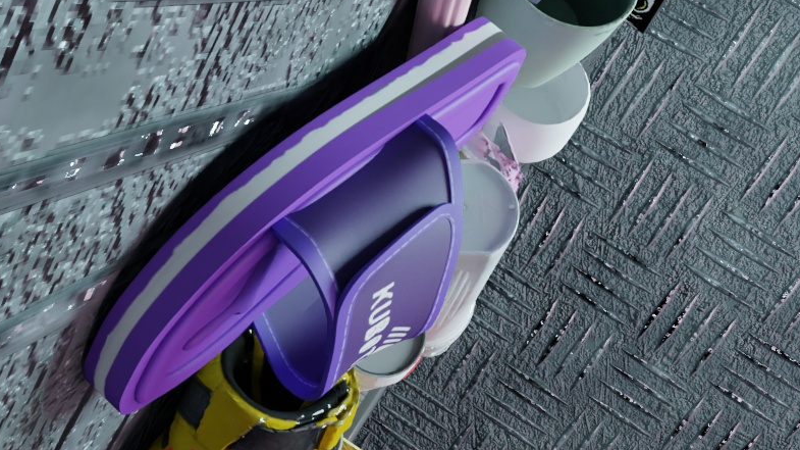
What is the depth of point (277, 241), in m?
0.375
